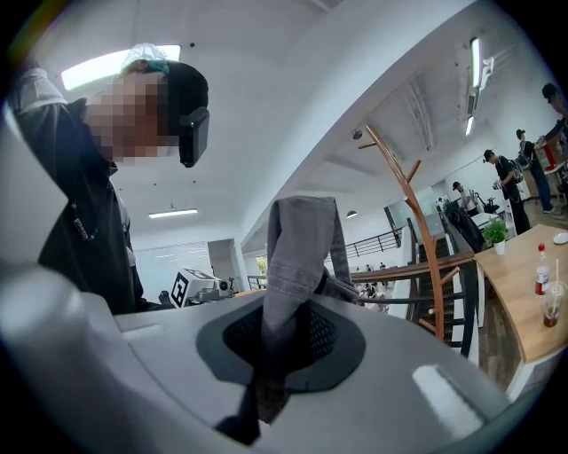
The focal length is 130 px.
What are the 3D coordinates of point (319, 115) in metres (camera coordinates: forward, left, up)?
(1.037, -0.336, 1.039)

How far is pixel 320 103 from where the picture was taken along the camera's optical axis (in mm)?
1003

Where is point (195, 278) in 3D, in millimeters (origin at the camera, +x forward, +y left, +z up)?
(210, 160, -98)

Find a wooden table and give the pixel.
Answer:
[518,305]

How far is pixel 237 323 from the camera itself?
0.06 meters

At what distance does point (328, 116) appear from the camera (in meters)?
0.93

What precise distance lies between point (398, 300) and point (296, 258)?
3.682ft

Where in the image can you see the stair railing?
[383, 268]

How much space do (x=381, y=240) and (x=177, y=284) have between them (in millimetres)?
6928

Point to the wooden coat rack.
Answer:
[433,267]

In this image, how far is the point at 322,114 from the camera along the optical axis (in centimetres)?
99.5

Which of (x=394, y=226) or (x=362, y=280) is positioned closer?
(x=362, y=280)

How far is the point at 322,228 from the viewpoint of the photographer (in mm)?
94

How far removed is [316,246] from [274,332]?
6.7cm

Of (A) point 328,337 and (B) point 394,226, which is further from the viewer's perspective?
(B) point 394,226

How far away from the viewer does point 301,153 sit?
4.273ft

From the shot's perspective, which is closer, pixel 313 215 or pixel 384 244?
pixel 313 215

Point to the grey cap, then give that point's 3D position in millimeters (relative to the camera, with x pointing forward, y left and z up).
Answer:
(300,245), at (86, -11, -13)

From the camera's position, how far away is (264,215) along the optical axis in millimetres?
2405

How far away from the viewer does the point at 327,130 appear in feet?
3.11
